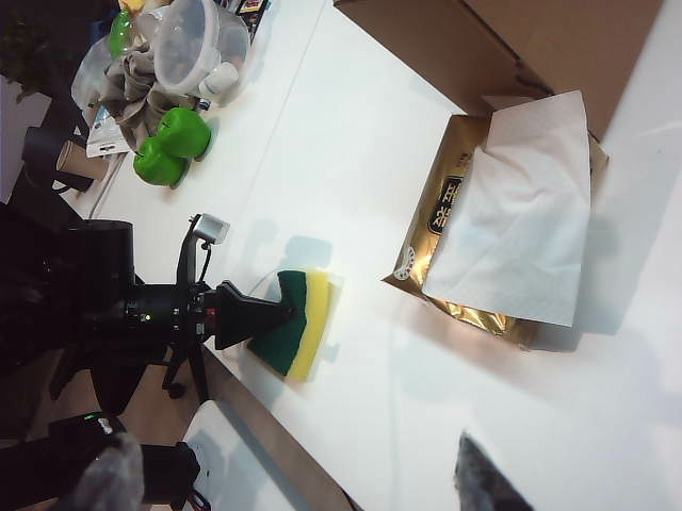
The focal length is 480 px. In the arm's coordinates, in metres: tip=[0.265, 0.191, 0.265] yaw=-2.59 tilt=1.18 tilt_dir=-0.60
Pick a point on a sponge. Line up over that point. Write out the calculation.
Sponge: pixel (288, 348)
Spot straight below the gripper: (660, 480)
Gap right in the image ≈ -0.306 m
Gap up in the image ≈ 0.119 m
Image right, in the arm's axes = (cos(yaw), sin(yaw)) = (cos(-2.59), sin(-2.59)) = (-0.852, -0.524)
Image up, in the arm's axes = (-sin(yaw), cos(yaw)) = (0.524, -0.852)
Move = gap right * image right + gap up * image up = -0.306 * (-0.852, -0.524) + 0.119 * (0.524, -0.852) = (0.323, 0.059) m
New position = tip + move = (0.265, 0.191) + (0.323, 0.059) = (0.588, 0.250) m
Distance to move = sqrt(0.323^2 + 0.059^2) = 0.328 m
Lined up before the move (within 0.02 m)? 0.328 >= 0.02, so no
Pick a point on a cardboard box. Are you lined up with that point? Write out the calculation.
Cardboard box: pixel (476, 48)
Spot straight below the gripper: (660, 480)
Gap right in the image ≈ -0.006 m
Gap up in the image ≈ 0.204 m
Image right, in the arm's axes = (cos(yaw), sin(yaw)) = (cos(-2.59), sin(-2.59)) = (-0.852, -0.524)
Image up, in the arm's axes = (-sin(yaw), cos(yaw)) = (0.524, -0.852)
Move = gap right * image right + gap up * image up = -0.006 * (-0.852, -0.524) + 0.204 * (0.524, -0.852) = (0.112, -0.171) m
New position = tip + move = (0.265, 0.191) + (0.112, -0.171) = (0.377, 0.020) m
Distance to move = sqrt(0.112^2 + (-0.171)^2) = 0.204 m
Lined up (within 0.02 m)? 0.204 >= 0.02, so no
